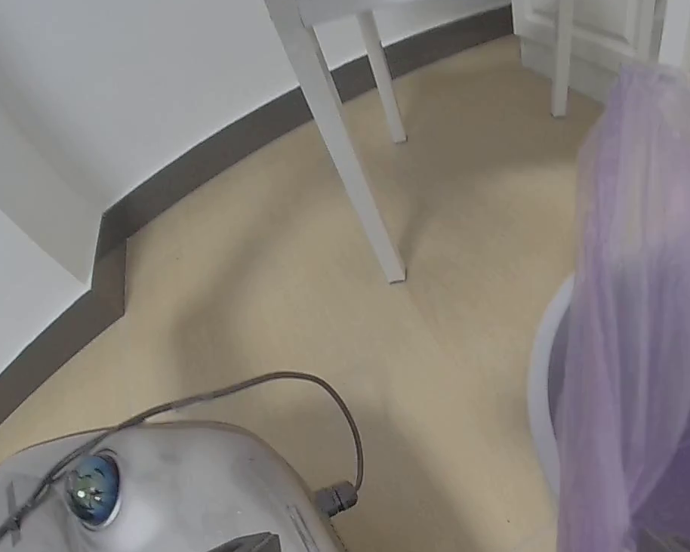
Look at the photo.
The camera depth at the surface at x=363, y=259 is 62 cm.
In terms of distance to the camera, between the surface at x=314, y=60 and the surface at x=515, y=190 the larger belongs to the surface at x=515, y=190.
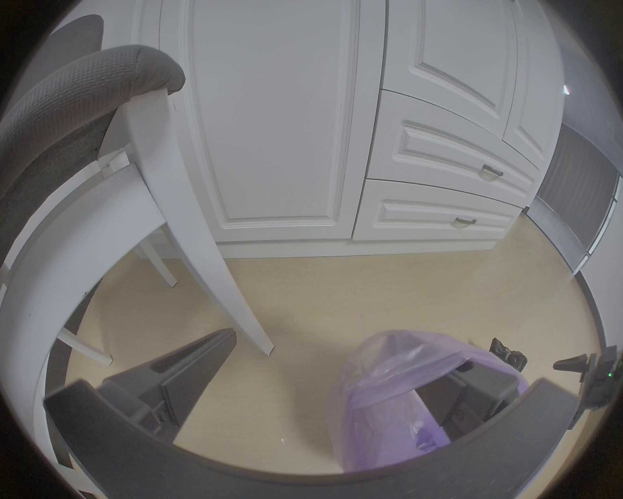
The camera depth at the surface at x=310, y=290 is 45 cm.
In terms of distance to the camera, between the surface at x=441, y=233 and the surface at x=445, y=131 the larger belongs to the surface at x=441, y=233.
